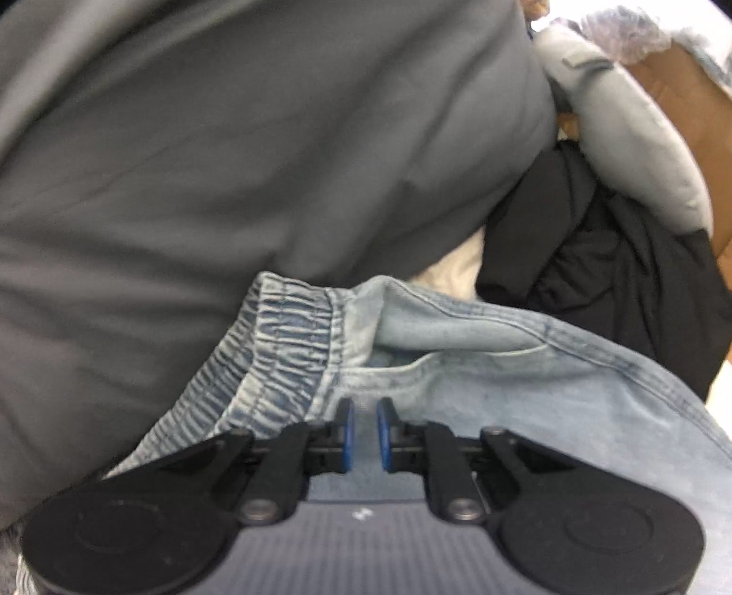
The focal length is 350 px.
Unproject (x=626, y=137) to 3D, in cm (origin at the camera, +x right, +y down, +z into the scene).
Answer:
(19.5, -12.4, 18.5)

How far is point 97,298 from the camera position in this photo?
13.0cm

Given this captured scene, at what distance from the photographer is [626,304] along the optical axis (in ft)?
0.651

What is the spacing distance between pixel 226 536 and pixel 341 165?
0.168m

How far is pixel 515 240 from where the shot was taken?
21.8 cm

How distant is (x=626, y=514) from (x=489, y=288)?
185 millimetres

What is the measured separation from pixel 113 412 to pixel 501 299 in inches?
9.84

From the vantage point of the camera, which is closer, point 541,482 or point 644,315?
point 541,482

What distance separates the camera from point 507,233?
22.2cm

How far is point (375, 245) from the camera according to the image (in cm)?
20.3

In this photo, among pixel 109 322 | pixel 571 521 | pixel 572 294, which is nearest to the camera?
pixel 571 521

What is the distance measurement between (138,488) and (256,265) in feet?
0.435

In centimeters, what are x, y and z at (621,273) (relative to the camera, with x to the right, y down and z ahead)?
(19.2, -2.1, 20.8)

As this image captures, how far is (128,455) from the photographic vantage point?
164 millimetres

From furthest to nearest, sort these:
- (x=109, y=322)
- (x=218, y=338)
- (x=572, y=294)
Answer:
(x=572, y=294) → (x=218, y=338) → (x=109, y=322)

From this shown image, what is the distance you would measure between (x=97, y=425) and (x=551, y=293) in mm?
300

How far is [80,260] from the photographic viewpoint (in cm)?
12.0

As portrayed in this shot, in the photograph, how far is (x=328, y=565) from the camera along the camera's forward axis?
0.138 ft

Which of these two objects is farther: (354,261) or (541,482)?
(354,261)

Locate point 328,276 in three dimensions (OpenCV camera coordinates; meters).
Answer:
(-0.021, -0.012, 0.193)

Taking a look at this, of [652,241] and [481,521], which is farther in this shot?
[652,241]

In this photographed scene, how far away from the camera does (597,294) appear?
8.14 inches

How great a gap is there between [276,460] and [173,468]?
0.087 ft
